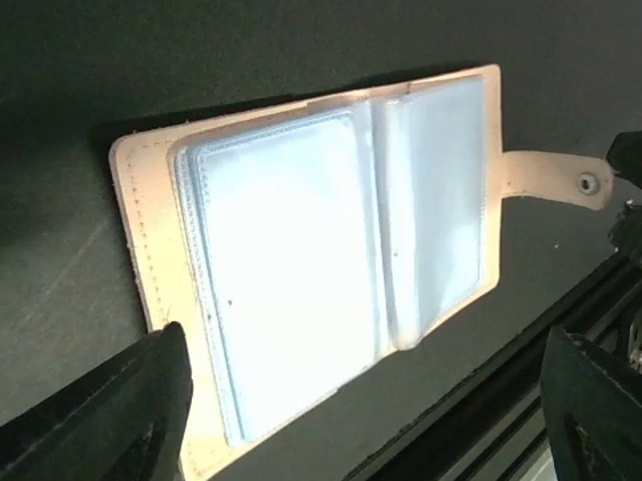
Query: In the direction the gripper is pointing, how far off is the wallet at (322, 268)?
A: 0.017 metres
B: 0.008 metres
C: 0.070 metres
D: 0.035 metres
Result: C
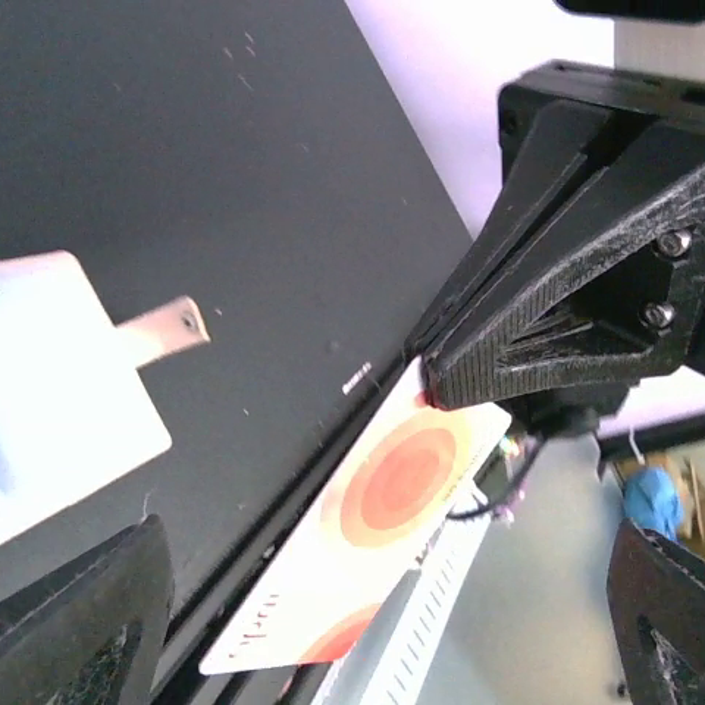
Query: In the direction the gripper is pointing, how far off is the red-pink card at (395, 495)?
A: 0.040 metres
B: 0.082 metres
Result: A
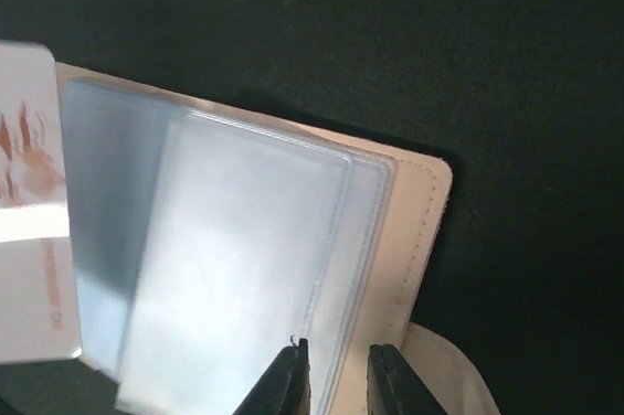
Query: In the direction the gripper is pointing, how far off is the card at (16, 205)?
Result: 0.028 metres
